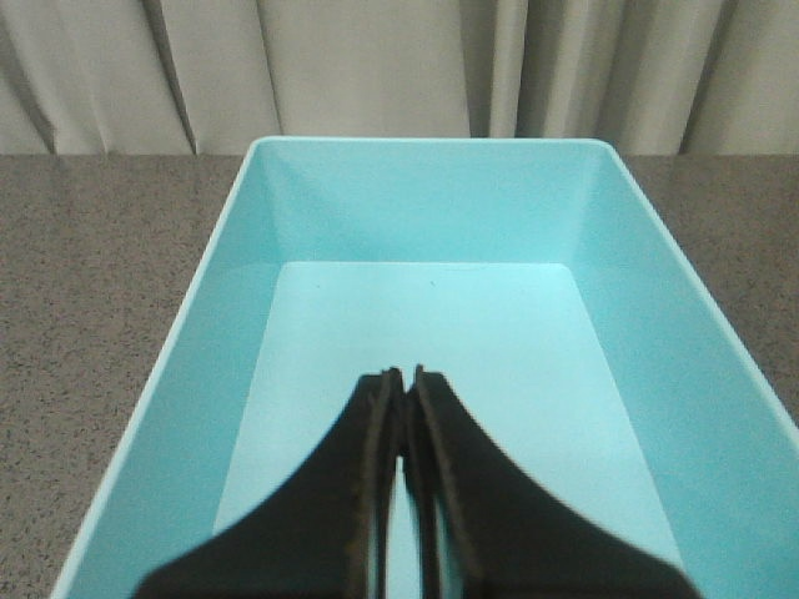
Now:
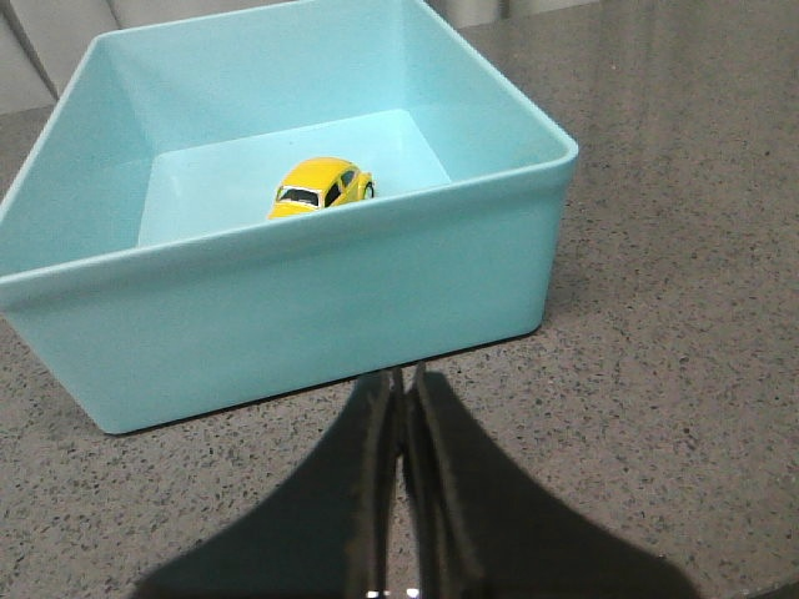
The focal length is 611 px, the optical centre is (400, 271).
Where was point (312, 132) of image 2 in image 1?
[455, 272]
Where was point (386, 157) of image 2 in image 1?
[539, 337]
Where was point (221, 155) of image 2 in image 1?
[351, 279]
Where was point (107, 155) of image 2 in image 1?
[237, 293]
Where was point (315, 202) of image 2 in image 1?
hidden
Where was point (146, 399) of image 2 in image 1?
out of view
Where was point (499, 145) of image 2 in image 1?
[728, 451]
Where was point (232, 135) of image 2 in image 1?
[368, 255]
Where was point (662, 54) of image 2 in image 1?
out of view
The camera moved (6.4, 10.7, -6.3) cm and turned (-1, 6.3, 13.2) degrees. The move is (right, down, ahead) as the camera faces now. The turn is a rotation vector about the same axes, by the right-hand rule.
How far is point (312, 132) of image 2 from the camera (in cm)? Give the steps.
In image 1: (455, 272)
Lens distortion: small
With the camera's turn undone = (455, 272) rotated by (1, -6.3, -13.2) degrees = (386, 257)
Parallax in y = 257 - 132 = 125 px
Pixels from centre = 257 - 271 = -14 px
Depth = (focal length × move down - pixels from centre × move ahead) / parallax = (611 × 10.7 - (-14) × (-6.3)) / 125 = (6537.7 - 88.2) / 125 = 6449.5 / 125 = 51.6 cm
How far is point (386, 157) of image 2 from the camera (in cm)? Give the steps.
In image 1: (539, 337)
Lens distortion: small
With the camera's turn undone = (539, 337) rotated by (1, -6.3, -13.2) degrees = (480, 300)
Parallax in y = 300 - 157 = 143 px
Pixels from centre = 300 - 271 = 29 px
Depth = (focal length × move down - pixels from centre × move ahead) / parallax = (611 × 10.7 - 29 × (-6.3)) / 143 = (6537.7 - (-182.7)) / 143 = 6720.4 / 143 = 47.0 cm
